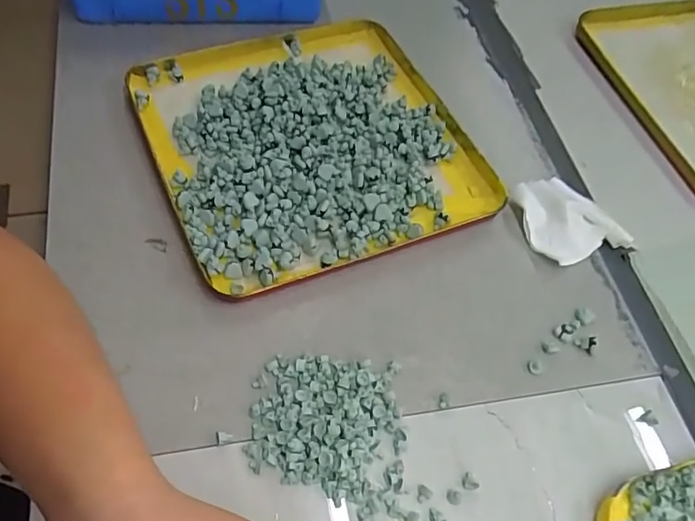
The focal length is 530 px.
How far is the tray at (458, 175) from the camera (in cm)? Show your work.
Edge pixels: (166, 192), (442, 100)
Real size ≈ 23.4 cm
Size in the image = √((442 − 166)² + (192 − 100)²) = 291 px
Distance from the camera = focal length × real size / size in the image = 530 × 23.4 / 291 = 42.6 cm
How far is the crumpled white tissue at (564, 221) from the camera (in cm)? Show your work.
Edge pixels: (528, 182), (629, 249)
Real size ≈ 9.3 cm
Size in the image = √((629 − 528)² + (249 − 182)²) = 121 px
Distance from the camera = focal length × real size / size in the image = 530 × 9.3 / 121 = 40.7 cm
